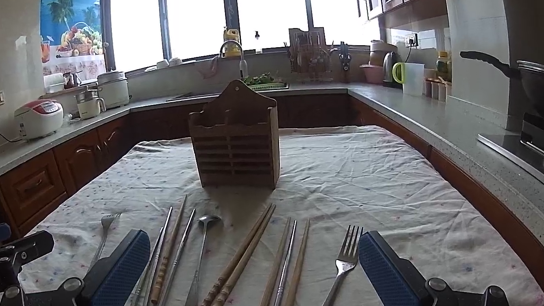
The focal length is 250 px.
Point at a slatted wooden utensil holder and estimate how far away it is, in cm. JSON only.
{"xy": [235, 135], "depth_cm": 41.7}
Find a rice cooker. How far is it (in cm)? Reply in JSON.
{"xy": [38, 119], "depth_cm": 97.9}
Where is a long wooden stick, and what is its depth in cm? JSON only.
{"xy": [232, 262], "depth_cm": 27.0}
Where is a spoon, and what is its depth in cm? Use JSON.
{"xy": [192, 299], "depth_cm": 22.2}
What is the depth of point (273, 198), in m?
0.402
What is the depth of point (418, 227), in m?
0.275
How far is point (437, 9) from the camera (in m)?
0.822
